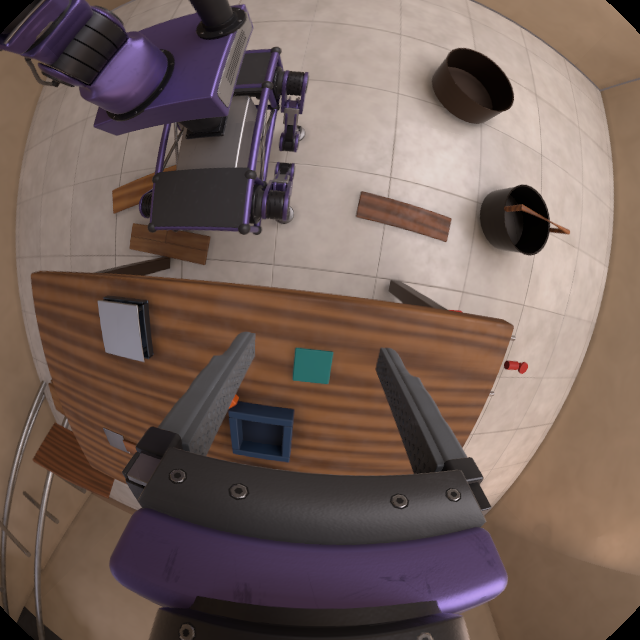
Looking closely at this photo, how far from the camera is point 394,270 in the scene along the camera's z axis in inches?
47.67

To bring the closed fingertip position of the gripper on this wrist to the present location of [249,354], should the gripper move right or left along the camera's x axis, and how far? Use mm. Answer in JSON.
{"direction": "left", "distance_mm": 40}

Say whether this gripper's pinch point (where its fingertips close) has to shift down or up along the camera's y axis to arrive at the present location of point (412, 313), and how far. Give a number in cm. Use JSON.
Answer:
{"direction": "up", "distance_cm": 3.3}

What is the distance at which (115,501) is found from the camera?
80.97 inches

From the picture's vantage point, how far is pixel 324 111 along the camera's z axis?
96.3cm

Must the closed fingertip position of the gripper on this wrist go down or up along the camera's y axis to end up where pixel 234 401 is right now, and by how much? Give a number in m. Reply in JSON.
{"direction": "down", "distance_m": 0.136}

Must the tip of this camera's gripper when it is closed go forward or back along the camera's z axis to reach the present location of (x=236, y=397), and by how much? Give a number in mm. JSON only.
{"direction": "forward", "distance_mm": 310}

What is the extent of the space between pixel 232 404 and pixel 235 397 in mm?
16

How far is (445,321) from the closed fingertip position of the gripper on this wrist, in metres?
0.370

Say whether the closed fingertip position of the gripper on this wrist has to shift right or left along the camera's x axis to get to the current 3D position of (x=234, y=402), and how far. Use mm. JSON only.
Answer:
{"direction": "left", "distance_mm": 163}

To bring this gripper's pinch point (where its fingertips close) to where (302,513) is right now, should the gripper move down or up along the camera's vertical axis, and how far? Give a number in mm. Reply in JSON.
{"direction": "down", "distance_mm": 20}

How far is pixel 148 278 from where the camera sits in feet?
1.445

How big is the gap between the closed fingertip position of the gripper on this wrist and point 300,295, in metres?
0.281

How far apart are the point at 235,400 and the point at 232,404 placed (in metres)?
0.010

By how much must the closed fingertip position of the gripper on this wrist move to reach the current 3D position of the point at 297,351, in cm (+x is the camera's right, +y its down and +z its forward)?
(-3.8, 3.6, 29.4)

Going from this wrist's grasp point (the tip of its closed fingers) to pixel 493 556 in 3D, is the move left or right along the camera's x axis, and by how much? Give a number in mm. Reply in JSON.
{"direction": "right", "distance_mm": 39}

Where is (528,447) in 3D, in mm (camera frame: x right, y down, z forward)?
(1986, 1214, 1683)

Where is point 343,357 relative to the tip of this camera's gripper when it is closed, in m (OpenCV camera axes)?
(0.045, 0.048, 0.304)

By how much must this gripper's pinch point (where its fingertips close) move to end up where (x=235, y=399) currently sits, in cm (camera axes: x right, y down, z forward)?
(-16.3, 13.4, 30.3)
